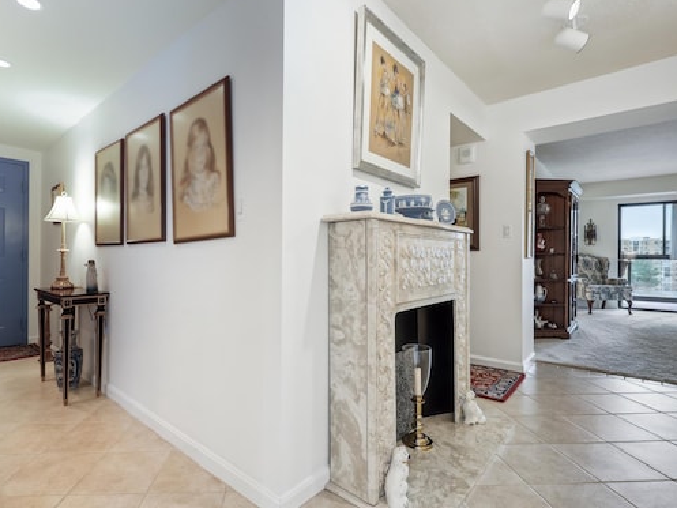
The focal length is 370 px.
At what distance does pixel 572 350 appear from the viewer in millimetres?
4418

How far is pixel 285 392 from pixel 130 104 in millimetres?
2364

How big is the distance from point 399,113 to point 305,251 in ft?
3.92

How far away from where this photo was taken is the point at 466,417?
7.94 feet

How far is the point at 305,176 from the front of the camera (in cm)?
167

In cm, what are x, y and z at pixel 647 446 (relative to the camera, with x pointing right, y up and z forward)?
(170, -107, 227)

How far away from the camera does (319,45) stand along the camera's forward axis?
1751 millimetres

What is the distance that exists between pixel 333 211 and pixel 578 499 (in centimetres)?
166

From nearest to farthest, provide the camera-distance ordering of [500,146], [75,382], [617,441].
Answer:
[617,441] → [75,382] → [500,146]

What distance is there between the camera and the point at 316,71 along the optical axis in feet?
5.70

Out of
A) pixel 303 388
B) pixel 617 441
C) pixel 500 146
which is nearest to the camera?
pixel 303 388

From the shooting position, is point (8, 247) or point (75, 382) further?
point (8, 247)

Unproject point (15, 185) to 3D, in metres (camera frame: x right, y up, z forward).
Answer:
(-3.83, 0.81, 4.05)

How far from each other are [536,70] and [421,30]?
1167 millimetres

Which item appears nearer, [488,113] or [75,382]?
[75,382]

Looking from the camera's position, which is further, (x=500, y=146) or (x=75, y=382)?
(x=500, y=146)

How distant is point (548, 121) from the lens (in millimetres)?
3500

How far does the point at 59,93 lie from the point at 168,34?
1.37 meters

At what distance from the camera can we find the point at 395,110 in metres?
2.30

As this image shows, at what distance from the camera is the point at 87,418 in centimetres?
231

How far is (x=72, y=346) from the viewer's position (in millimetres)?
2734

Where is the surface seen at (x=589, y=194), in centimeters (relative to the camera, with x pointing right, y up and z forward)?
(496, 120, 807)

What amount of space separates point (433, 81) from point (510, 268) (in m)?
1.88
